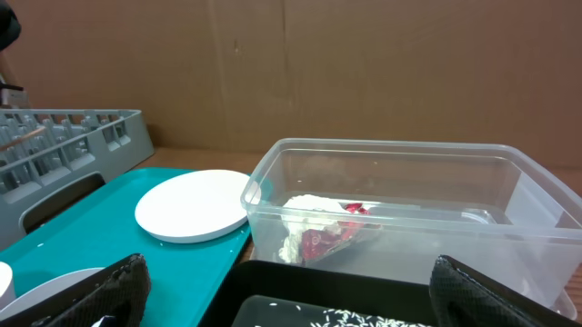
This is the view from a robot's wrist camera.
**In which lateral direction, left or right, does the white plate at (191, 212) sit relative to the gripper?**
Left

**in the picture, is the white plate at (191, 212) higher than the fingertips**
Yes

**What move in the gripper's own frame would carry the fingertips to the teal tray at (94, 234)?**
11.0 in to the left, then 7.8 in down, then 10.4 in forward

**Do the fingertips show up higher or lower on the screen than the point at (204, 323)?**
Higher

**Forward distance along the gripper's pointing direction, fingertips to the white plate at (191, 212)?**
11.9 in

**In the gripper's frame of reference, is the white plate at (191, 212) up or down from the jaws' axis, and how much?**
7.2 in down

